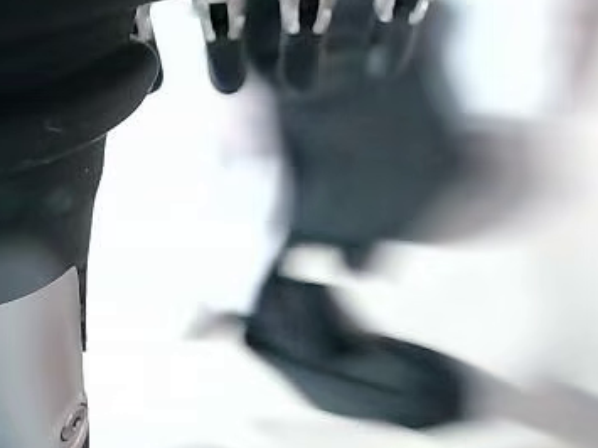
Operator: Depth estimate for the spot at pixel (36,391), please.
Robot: 85 mm.
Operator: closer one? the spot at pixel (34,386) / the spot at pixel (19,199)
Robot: The spot at pixel (19,199).
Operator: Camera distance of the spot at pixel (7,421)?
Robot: 86 mm.
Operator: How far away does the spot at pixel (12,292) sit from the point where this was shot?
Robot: 71 mm.
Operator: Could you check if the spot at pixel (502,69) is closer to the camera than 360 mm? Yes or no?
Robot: Yes.
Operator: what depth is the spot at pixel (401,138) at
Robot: 322 mm.
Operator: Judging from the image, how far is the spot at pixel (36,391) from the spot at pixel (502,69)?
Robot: 271 mm.
